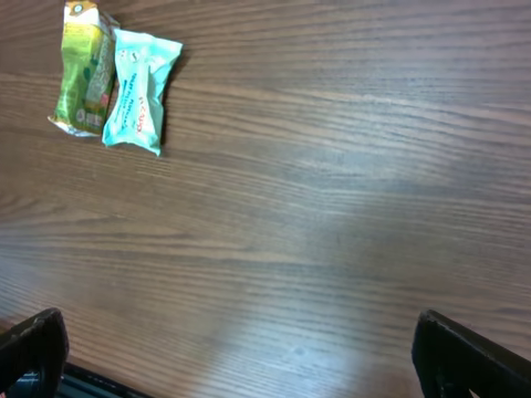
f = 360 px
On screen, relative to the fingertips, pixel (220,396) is lower.
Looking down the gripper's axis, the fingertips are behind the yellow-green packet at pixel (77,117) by 31.2cm.
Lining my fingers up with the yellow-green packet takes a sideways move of 17.4cm left.
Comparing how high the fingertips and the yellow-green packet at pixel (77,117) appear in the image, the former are lower.
